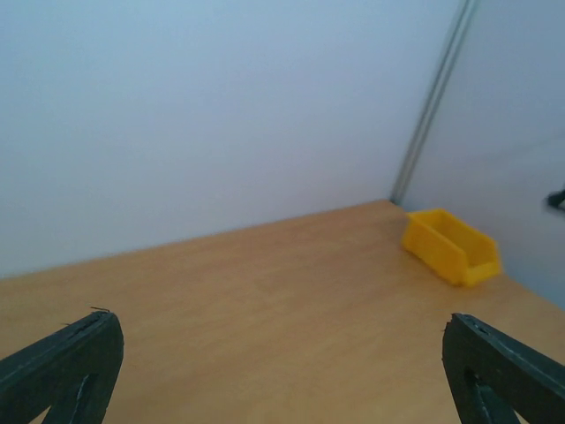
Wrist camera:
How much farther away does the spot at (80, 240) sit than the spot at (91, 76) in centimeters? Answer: 10.6
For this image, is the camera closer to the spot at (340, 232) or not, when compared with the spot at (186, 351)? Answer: No.
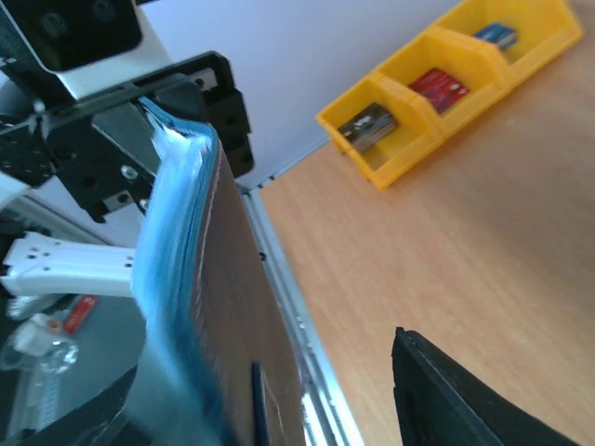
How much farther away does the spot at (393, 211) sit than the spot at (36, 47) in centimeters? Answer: 40.0
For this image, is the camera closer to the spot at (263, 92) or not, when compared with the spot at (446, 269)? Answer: No.
